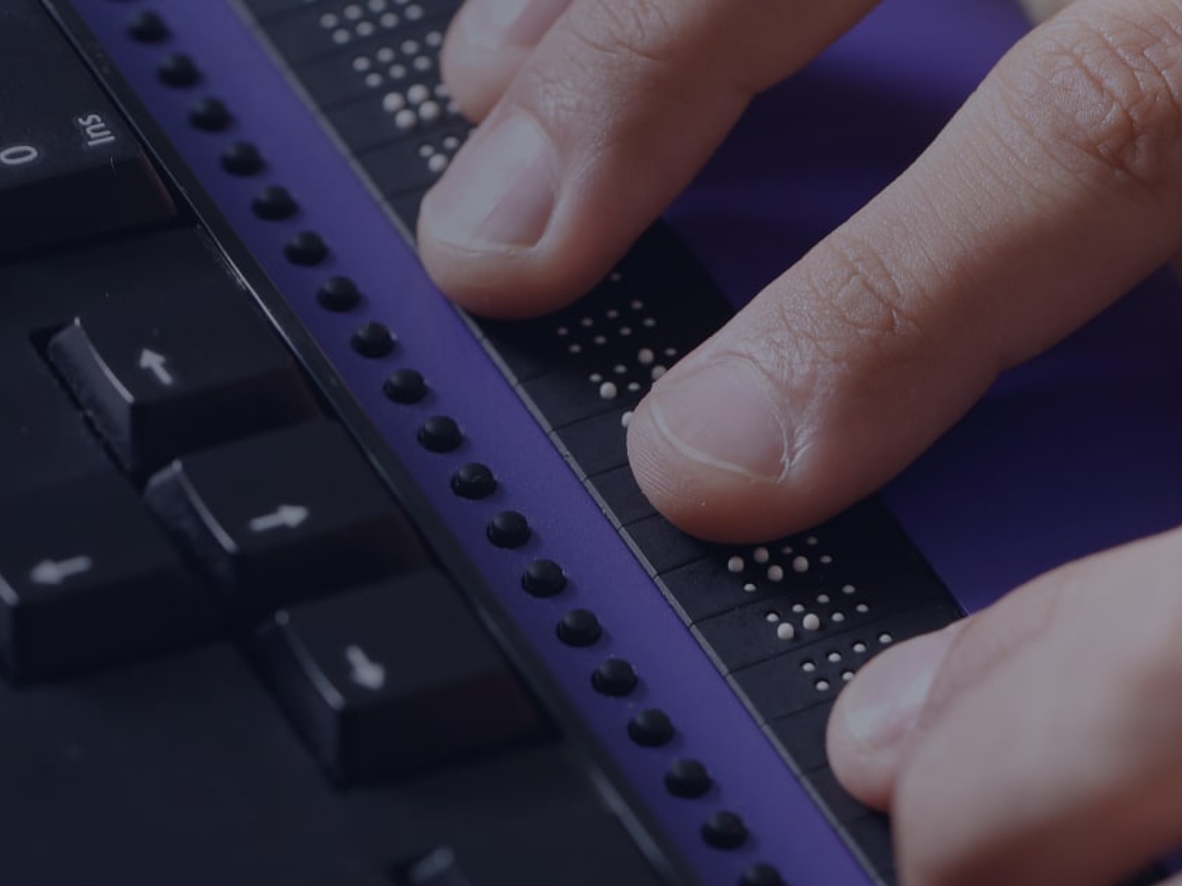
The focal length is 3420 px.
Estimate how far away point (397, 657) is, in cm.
25.7
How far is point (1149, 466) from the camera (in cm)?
30.0
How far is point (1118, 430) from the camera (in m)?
0.304
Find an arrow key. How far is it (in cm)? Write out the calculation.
Location: (395, 680)
Edges: (254, 650), (541, 712)
Size in the image = √((541 − 254)² + (712 − 650)²) = 294 px
Actual size ≈ 2.2 cm
Distance from the camera = focal length × actual size ÷ size in the image = 3420 × 2.2 ÷ 294 = 25.6 cm
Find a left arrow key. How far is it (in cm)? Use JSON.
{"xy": [69, 580], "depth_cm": 25.5}
